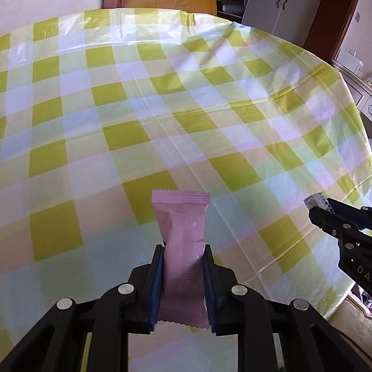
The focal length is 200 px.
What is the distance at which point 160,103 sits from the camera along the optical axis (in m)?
0.326

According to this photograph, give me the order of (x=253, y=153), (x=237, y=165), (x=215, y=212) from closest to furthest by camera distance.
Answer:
(x=215, y=212)
(x=237, y=165)
(x=253, y=153)

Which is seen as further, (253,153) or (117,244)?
(253,153)

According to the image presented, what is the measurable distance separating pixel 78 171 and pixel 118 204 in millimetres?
71

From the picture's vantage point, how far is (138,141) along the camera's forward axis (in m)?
0.264

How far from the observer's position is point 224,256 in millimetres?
186

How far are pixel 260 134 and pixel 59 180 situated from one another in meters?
0.313

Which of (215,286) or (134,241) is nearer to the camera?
(215,286)

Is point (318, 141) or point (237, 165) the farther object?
point (318, 141)

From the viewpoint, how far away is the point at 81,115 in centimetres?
27.7

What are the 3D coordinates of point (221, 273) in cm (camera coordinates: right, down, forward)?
(1.6, 4.0, 8.6)

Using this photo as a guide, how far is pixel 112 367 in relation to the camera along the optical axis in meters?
0.034

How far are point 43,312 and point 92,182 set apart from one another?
14.8cm

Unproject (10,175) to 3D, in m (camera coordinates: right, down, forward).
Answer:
(-0.233, -0.021, 0.195)

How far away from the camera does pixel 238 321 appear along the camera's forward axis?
0.059 m

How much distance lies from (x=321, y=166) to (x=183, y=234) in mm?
333

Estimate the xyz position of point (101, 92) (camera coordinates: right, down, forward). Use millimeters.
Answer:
(-148, -167, 308)

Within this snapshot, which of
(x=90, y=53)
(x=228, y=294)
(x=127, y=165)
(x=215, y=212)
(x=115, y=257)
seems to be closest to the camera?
(x=228, y=294)

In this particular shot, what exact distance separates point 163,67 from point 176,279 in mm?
406

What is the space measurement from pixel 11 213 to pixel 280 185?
1.139ft

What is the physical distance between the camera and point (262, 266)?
18.5 cm

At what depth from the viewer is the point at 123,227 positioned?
186mm

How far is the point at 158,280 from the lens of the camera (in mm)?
85
